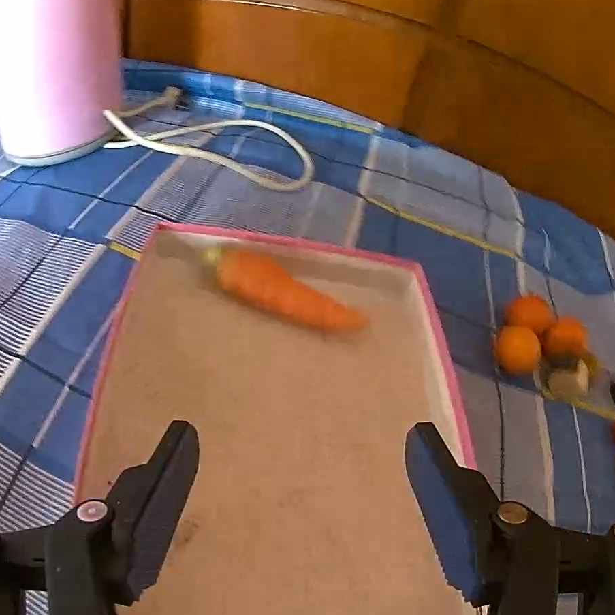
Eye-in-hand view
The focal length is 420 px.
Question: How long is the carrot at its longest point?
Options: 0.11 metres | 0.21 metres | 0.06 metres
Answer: 0.11 metres

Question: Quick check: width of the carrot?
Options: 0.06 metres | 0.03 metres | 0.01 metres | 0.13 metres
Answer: 0.03 metres

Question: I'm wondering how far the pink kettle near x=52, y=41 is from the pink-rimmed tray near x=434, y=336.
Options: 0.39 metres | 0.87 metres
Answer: 0.39 metres

